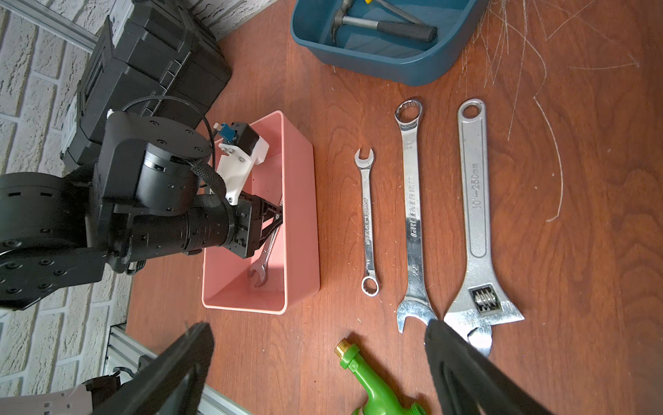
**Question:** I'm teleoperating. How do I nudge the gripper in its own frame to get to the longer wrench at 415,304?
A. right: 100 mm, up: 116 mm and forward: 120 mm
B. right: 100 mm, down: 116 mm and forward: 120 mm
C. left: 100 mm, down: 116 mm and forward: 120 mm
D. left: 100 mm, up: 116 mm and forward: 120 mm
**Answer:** B

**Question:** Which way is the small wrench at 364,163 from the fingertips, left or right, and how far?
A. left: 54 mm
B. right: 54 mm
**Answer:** B

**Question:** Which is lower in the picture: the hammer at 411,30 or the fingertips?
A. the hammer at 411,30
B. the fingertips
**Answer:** B

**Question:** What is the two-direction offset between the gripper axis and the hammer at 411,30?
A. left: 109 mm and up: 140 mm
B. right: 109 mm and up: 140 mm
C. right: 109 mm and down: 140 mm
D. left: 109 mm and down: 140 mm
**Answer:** B

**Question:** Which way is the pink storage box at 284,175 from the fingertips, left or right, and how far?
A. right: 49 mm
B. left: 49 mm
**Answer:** B

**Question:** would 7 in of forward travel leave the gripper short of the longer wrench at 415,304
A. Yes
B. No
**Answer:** B

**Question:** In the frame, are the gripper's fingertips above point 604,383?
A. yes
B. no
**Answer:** A

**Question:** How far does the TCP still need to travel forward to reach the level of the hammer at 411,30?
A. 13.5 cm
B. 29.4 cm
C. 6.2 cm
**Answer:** B

